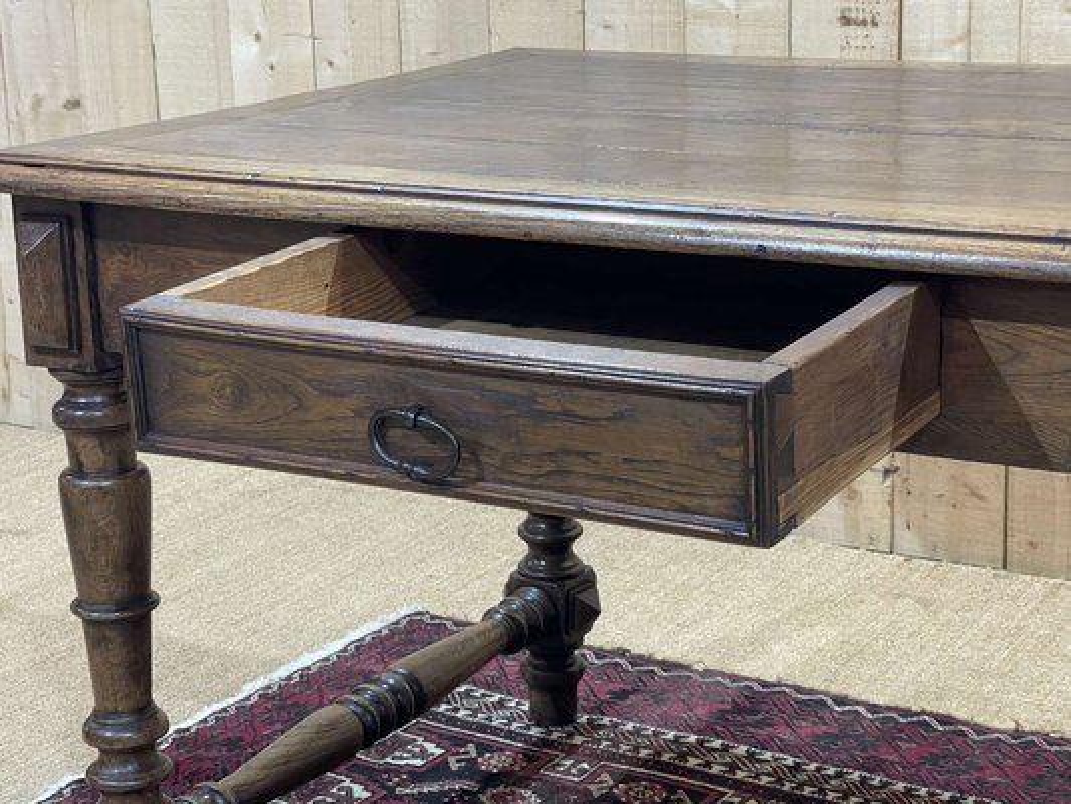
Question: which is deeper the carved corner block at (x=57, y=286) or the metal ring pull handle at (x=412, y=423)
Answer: The carved corner block is the farther one.

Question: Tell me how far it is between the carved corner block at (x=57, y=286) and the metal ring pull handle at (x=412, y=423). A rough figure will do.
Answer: Straight line: 48 centimeters.

